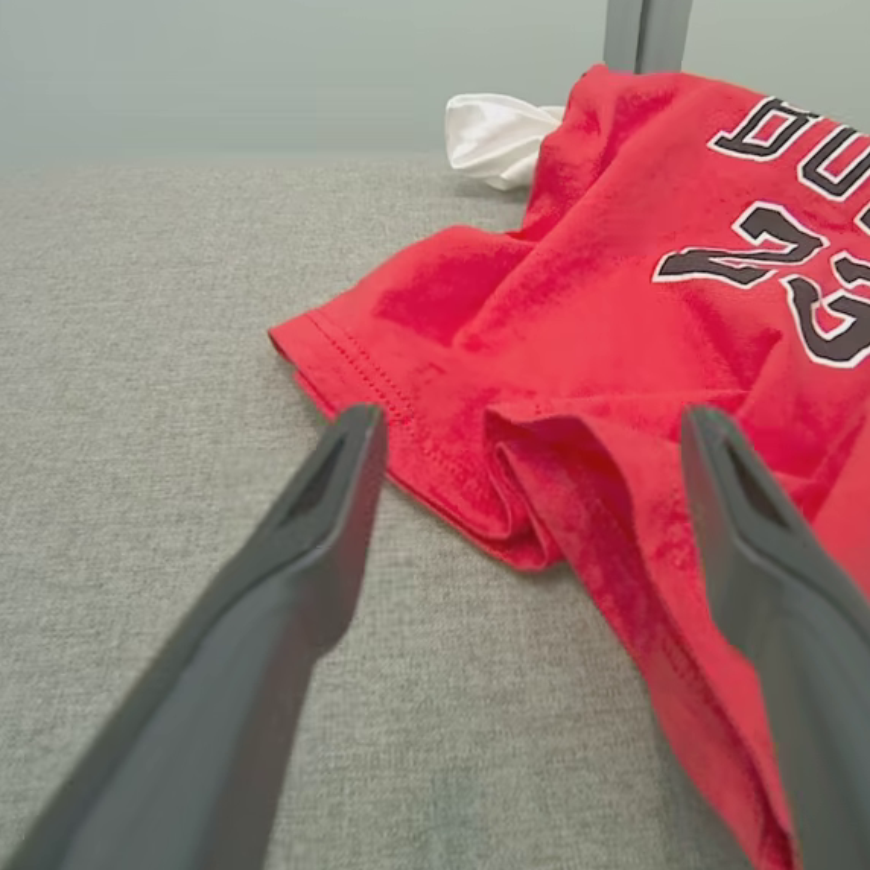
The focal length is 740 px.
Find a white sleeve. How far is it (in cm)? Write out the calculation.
Position in the image: (501, 127)
Edge pixels: (490, 184), (507, 96)
Span in the image = sqrt((507 - 490)^2 + (184 - 96)^2) = 90 px
Physical span: about 4.0 cm
Distance = focal length * physical span / span in the image = 740 * 4.0 / 90 = 32.9 cm
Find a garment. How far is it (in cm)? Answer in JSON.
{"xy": [797, 279], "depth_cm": 27.9}
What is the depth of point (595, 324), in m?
0.260
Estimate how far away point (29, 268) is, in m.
0.301
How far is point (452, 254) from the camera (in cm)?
25.8
